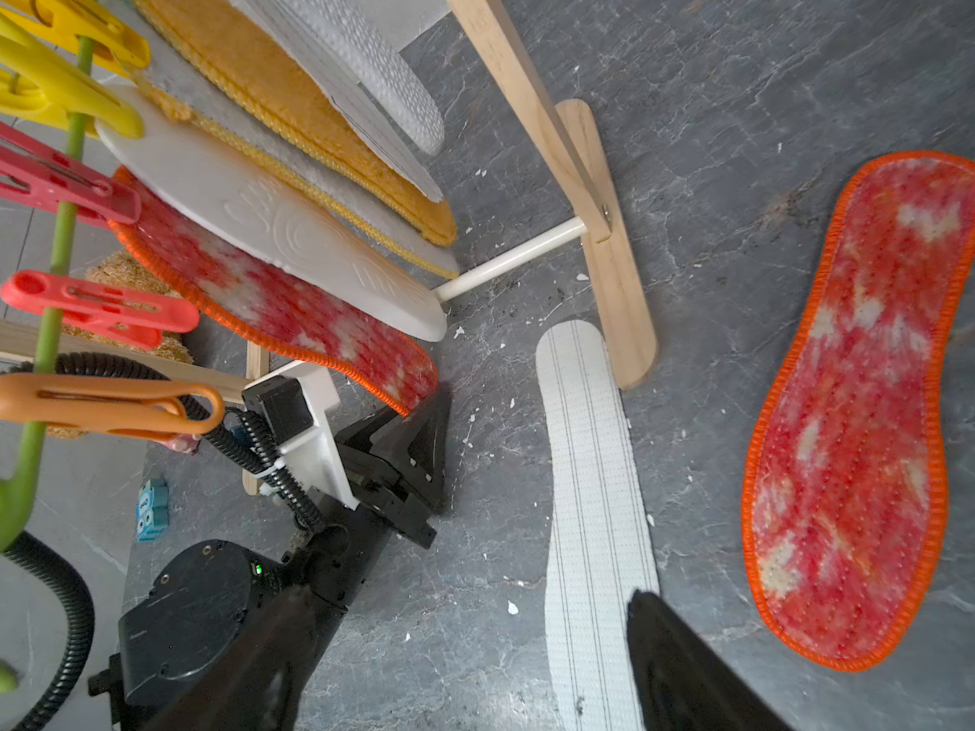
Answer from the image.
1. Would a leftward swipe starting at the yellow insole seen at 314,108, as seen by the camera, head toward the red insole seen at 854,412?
no
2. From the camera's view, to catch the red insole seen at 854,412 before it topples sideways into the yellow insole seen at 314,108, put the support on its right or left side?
left
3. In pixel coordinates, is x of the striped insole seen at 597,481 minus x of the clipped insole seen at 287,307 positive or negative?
positive
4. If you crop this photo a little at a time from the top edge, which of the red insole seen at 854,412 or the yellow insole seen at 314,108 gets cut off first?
the yellow insole
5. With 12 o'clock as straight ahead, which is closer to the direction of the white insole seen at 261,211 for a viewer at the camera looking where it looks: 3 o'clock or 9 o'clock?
9 o'clock
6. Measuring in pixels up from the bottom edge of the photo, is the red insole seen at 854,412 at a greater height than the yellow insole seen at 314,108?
no
